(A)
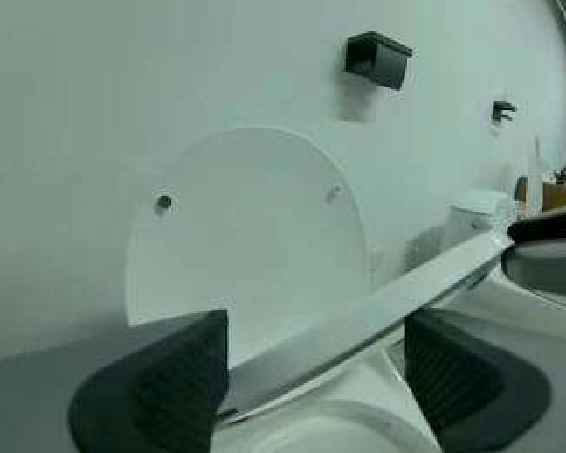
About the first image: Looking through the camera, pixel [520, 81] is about 121.4 centimetres away.
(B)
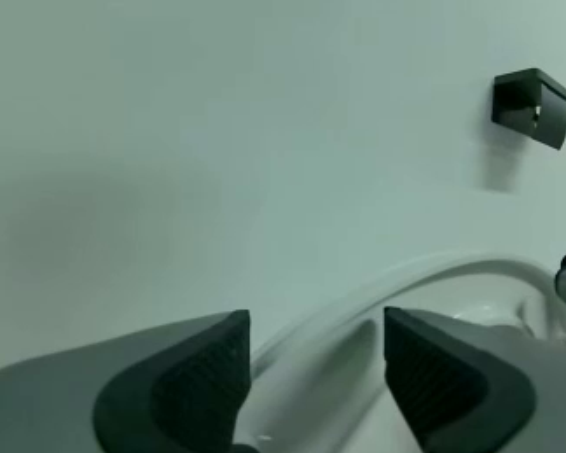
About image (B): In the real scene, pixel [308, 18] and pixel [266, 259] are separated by 36.3 centimetres, point to point.
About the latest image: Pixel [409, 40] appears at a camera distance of 33.5 centimetres.
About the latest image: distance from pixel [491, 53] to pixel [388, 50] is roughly 26.3 centimetres
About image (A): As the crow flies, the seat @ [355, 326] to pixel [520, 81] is 219.8 centimetres.
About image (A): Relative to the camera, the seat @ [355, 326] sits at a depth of 8.8 centimetres.
